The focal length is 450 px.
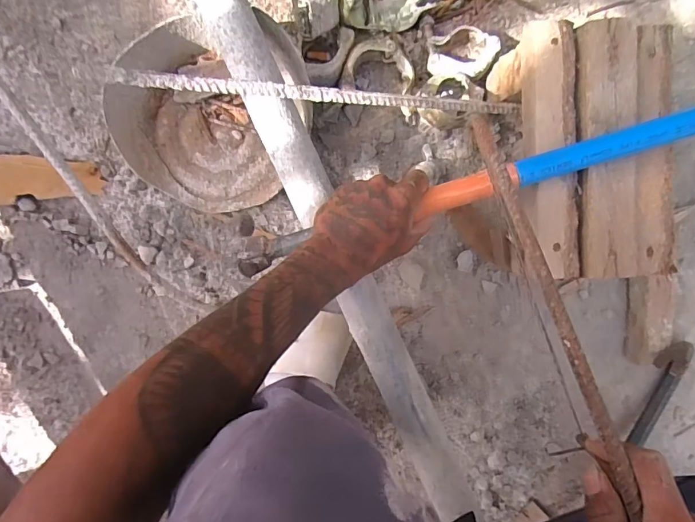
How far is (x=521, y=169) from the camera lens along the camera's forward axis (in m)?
0.410

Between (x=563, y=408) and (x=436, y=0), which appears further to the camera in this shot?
(x=563, y=408)

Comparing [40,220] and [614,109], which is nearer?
[614,109]

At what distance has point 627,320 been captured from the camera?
0.622 m

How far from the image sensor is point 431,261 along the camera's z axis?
60.5cm

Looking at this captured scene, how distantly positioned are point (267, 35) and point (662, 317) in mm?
611

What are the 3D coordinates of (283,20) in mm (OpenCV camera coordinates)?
(-79, -303, 575)

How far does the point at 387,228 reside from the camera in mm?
404

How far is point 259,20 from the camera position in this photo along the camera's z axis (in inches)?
18.81

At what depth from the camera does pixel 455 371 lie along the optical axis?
62.6 centimetres

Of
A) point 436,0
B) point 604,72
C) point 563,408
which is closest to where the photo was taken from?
point 604,72

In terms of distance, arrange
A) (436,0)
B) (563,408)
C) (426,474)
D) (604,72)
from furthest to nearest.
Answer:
1. (563,408)
2. (436,0)
3. (426,474)
4. (604,72)

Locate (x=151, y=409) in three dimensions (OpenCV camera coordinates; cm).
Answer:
(-11.0, 8.3, 25.9)

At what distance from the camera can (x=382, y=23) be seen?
0.565 meters

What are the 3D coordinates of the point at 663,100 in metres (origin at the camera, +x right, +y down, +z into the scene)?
(0.309, -0.156, 0.427)

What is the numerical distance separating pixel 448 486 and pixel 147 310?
42.7cm

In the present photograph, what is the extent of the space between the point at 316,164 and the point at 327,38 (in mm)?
213

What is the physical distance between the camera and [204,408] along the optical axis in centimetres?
27.6

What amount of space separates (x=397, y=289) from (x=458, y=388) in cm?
16.6

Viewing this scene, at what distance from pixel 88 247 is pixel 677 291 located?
31.53 inches

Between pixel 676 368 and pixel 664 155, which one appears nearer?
pixel 664 155

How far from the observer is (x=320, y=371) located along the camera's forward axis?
0.536m

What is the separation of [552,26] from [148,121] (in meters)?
0.463
